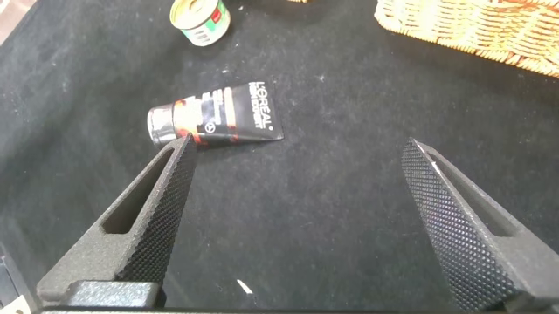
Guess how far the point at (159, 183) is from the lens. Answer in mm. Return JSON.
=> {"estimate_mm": 98}
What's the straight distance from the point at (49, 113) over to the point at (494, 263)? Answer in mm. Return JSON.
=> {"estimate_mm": 556}
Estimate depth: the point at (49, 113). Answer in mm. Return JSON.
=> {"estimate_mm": 435}
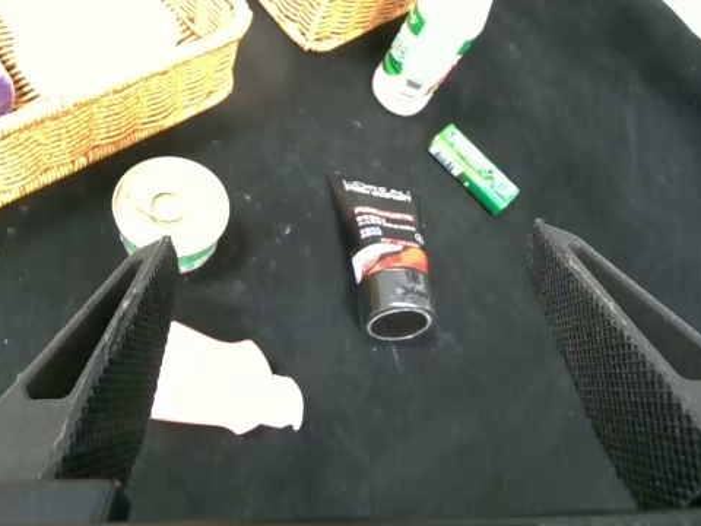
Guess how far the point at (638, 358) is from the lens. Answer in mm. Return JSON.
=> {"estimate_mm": 88}
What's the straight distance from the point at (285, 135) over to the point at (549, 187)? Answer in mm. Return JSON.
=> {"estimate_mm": 248}
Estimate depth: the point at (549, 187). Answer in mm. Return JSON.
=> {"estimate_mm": 445}
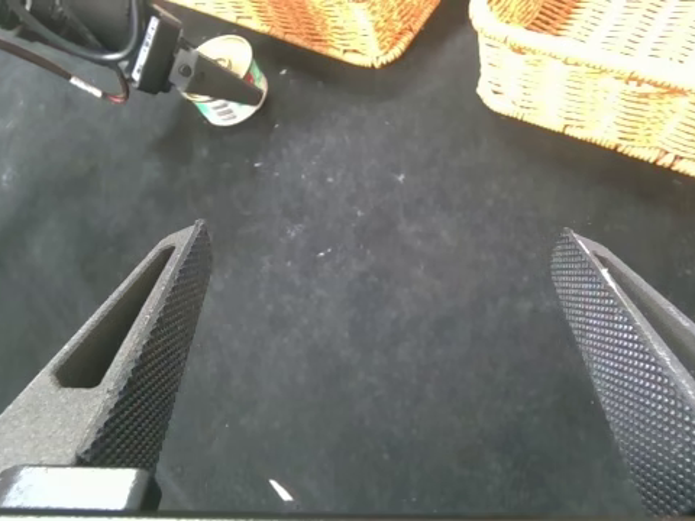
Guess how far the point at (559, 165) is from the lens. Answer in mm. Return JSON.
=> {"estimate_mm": 290}
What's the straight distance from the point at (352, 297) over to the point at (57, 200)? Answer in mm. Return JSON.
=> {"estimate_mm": 314}
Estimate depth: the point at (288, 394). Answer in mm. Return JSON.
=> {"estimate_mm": 293}
